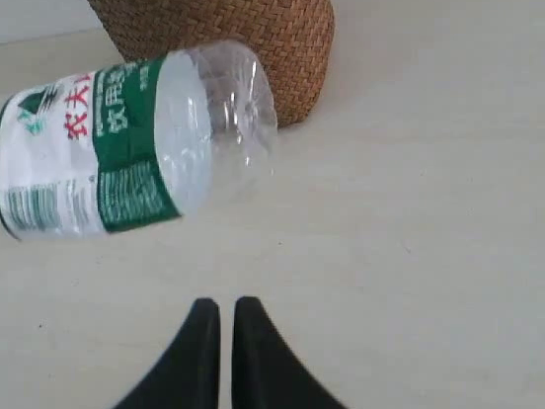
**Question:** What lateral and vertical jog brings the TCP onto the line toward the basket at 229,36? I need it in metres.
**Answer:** right 0.006, up 0.061

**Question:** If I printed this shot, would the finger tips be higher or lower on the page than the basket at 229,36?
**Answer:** lower

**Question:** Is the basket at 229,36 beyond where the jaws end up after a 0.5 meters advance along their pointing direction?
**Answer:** no

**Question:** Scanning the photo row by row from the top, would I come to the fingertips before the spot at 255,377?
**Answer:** yes

